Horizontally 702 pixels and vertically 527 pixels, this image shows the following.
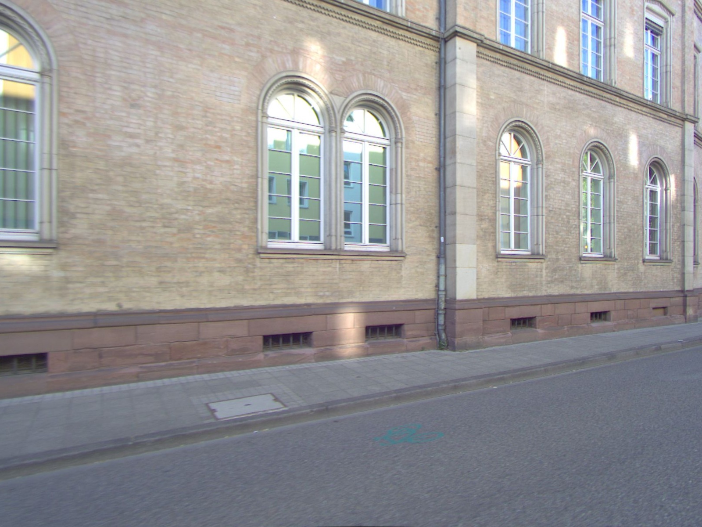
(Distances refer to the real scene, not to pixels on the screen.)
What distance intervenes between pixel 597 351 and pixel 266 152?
694 centimetres

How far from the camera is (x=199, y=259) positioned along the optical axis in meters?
6.40

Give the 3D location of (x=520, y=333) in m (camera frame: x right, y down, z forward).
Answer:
(3.60, 1.43, 9.07)

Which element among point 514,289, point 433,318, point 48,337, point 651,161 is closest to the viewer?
point 48,337

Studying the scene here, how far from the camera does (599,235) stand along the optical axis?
11100 mm

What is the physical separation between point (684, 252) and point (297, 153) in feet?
41.0

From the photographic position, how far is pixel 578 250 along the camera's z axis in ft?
34.5

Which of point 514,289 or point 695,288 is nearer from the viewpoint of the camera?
point 514,289

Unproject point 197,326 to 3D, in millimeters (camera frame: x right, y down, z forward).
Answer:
(-2203, 875, 6276)

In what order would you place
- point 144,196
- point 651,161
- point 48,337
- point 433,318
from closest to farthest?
point 48,337, point 144,196, point 433,318, point 651,161

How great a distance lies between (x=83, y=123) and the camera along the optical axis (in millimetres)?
5690

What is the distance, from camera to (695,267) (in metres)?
15.0

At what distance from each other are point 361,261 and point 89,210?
4.14 metres

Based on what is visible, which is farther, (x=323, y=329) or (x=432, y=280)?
(x=432, y=280)

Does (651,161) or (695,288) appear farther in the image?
(695,288)

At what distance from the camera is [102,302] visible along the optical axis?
19.0 feet

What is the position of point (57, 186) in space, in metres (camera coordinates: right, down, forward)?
(-3.66, -0.92, 5.54)

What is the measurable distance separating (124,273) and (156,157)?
159cm

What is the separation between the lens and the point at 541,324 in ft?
31.1

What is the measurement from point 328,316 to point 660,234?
11.0 metres

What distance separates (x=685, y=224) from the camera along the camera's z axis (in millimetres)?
12796

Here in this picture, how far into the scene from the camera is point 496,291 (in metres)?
8.93

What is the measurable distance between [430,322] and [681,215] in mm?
9830
